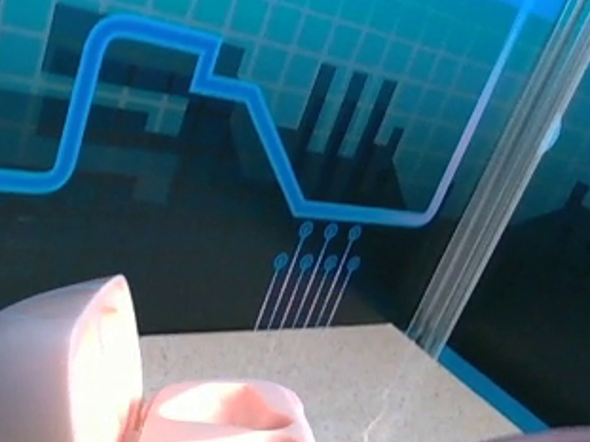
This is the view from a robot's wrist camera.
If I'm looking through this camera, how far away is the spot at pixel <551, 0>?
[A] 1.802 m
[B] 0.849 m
[B]
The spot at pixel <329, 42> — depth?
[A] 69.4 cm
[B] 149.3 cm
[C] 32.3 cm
[A]
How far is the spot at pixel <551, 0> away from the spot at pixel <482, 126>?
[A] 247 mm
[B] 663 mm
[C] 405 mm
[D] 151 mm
[D]
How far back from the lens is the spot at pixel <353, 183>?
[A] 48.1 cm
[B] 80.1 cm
[B]
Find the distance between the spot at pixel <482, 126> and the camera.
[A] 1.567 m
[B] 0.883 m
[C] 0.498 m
[B]
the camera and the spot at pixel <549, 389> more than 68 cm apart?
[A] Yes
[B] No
[A]
